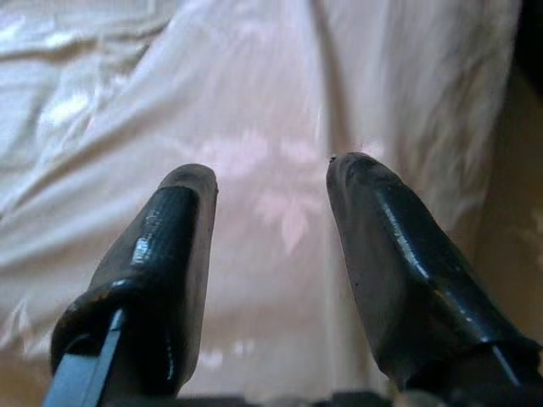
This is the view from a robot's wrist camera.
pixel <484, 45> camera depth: 26 centimetres
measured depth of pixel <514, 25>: 28 centimetres
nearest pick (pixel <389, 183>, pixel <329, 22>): pixel <389, 183>
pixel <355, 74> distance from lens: 25 centimetres
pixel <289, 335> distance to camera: 18 centimetres
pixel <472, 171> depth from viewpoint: 22 centimetres
